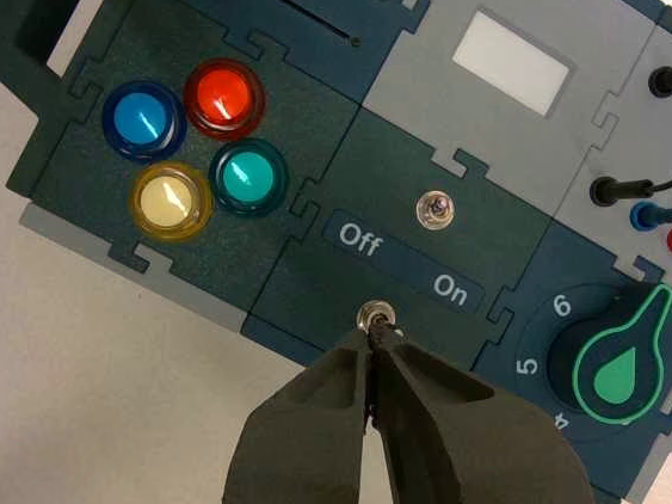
1. In three-dimensional space, how far apart are the green knob at (621, 367) and pixel (136, 416)? No need to be exact. Write numbers in words.
eight inches
2. Not the pixel distance, the real one: how far is pixel (339, 319) from pixel (13, 355)? No need to be exact. Write numbers in words.
five inches
3. What's the depth of the green knob at (621, 367) in this frame? No need to be exact. Write numbers in words.
eight inches
